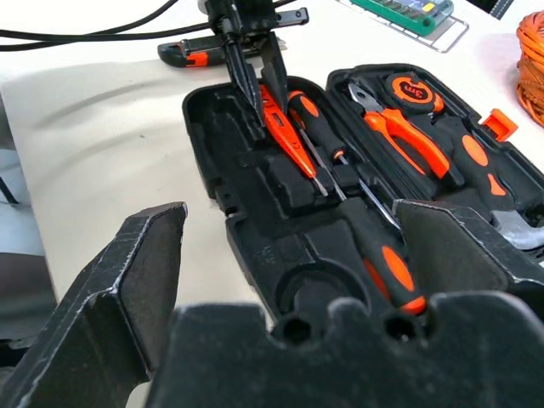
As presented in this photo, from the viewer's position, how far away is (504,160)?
0.306 metres

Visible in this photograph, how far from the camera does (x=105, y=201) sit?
24.6 centimetres

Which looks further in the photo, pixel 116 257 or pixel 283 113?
pixel 283 113

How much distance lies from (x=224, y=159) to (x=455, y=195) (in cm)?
19.3

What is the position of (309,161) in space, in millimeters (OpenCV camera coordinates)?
(34, -34, 272)

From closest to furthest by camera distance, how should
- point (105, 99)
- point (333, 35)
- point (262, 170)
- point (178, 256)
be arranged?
1. point (178, 256)
2. point (262, 170)
3. point (105, 99)
4. point (333, 35)

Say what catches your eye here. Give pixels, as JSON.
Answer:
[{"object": "utility knife", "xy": [183, 53]}]

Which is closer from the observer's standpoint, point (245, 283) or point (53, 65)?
point (245, 283)

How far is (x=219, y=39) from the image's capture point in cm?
29.1

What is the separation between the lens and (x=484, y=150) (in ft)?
1.004

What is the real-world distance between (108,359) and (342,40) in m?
0.489

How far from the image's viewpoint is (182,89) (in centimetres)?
33.8

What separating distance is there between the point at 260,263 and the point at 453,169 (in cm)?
19.2

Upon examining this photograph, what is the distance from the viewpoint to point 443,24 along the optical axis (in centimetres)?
55.1

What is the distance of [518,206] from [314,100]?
200mm

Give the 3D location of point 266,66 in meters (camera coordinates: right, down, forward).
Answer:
(-0.001, -0.123, 0.301)

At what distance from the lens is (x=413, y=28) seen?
0.501 metres

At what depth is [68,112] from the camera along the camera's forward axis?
0.965 feet
